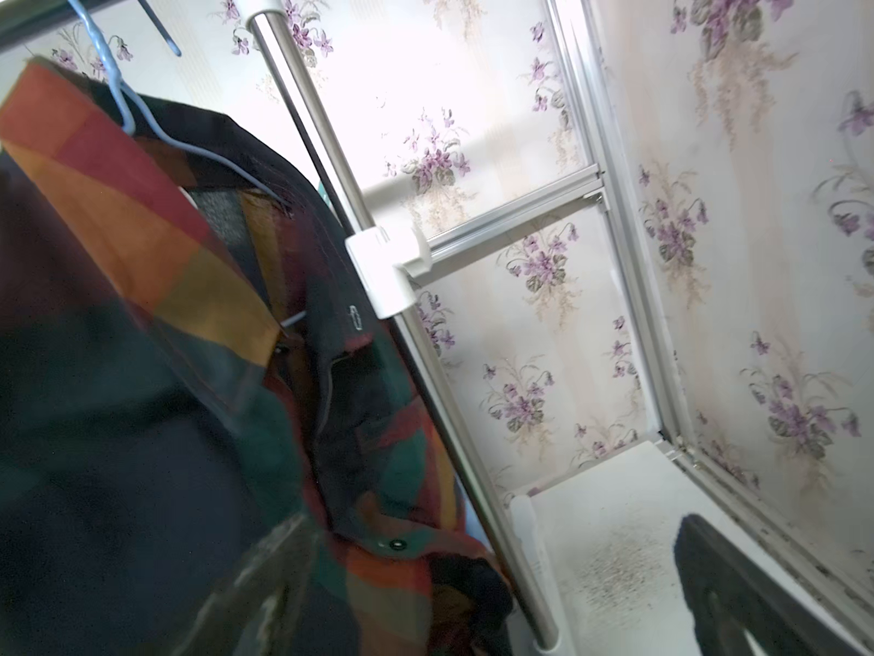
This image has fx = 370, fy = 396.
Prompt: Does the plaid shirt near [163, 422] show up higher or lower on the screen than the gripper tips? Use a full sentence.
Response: The plaid shirt near [163, 422] is higher in the image.

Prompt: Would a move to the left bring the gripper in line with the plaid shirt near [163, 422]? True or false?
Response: True

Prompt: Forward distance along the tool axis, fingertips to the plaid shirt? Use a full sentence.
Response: The plaid shirt lies ahead of the gripper tips, along the gripper axis, by 5.6cm.

